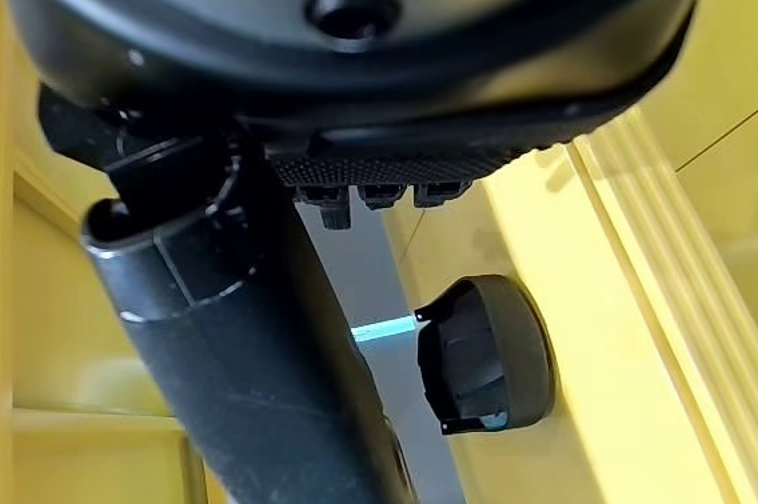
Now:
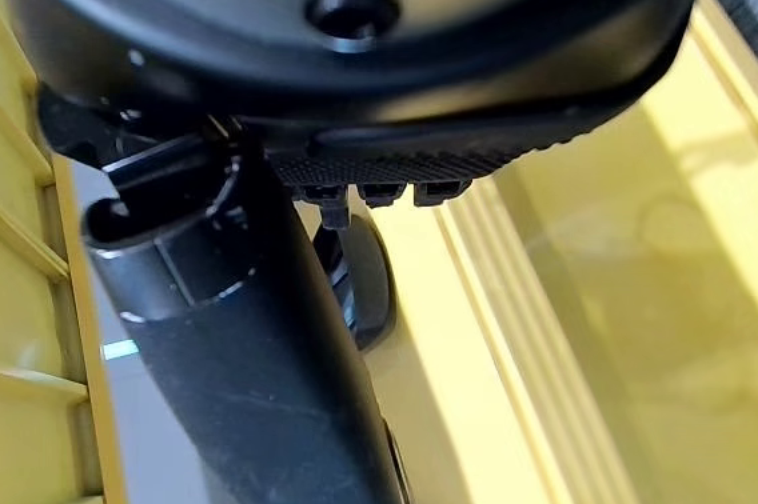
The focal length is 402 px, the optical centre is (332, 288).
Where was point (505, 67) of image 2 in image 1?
on the gripper
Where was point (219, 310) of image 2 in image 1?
on the gripper
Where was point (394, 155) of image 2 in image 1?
on the gripper
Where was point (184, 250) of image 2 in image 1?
on the gripper
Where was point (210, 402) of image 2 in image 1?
on the gripper
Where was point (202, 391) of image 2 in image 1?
on the gripper
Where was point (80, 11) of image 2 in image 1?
on the gripper
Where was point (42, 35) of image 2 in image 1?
on the gripper
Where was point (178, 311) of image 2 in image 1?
on the gripper
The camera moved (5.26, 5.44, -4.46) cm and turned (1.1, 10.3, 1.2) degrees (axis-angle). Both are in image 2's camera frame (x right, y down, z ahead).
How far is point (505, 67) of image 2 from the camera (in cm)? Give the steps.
Match in image 1: it moves with the camera, so can't triangulate
Depth by eye ≈ 4.7 cm
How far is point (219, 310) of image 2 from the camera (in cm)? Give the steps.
Match in image 1: it moves with the camera, so can't triangulate
Depth by eye ≈ 5.7 cm
